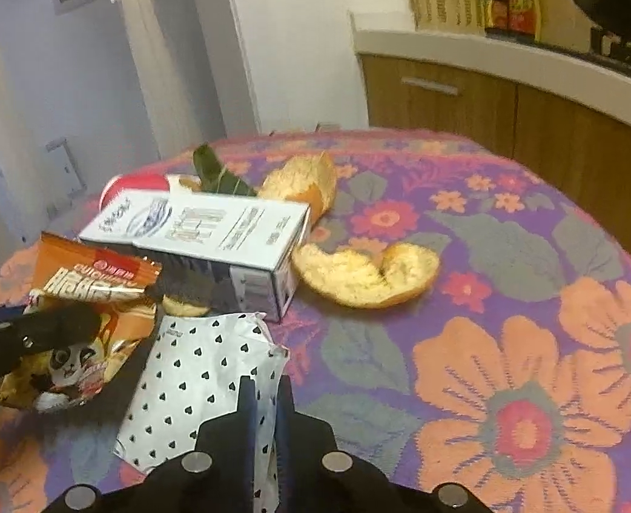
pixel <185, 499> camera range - 6.1 centimeters.
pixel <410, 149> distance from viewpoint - 35.8 centimeters.
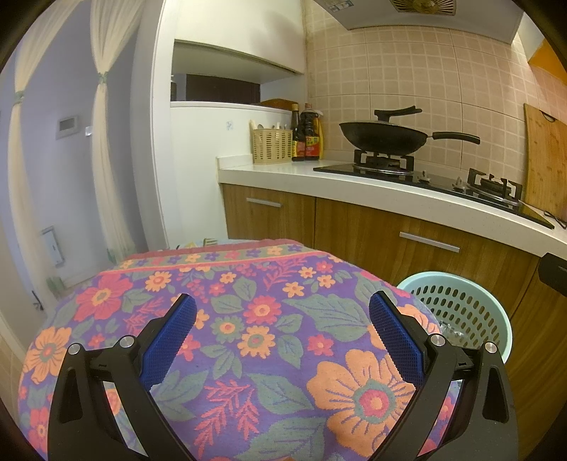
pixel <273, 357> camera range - 19.4 centimeters.
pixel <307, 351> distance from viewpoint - 19.9 centimeters.
